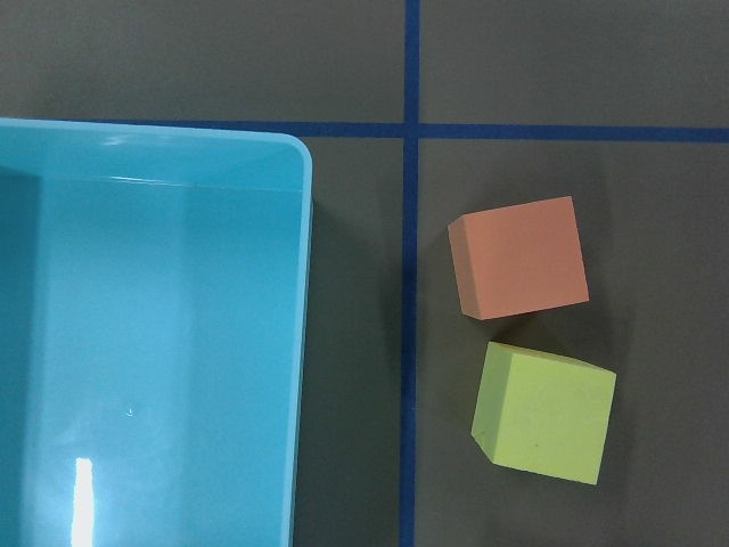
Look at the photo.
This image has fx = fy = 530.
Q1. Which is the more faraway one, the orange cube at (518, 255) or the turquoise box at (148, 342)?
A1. The turquoise box.

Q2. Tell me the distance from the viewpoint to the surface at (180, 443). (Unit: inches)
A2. ~14.1 in.

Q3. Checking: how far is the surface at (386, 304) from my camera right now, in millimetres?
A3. ~361 mm.

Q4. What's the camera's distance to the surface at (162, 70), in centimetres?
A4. ~36.1 cm.

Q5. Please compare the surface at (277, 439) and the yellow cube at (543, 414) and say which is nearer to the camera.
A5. The yellow cube at (543, 414).

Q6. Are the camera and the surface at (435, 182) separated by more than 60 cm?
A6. No.

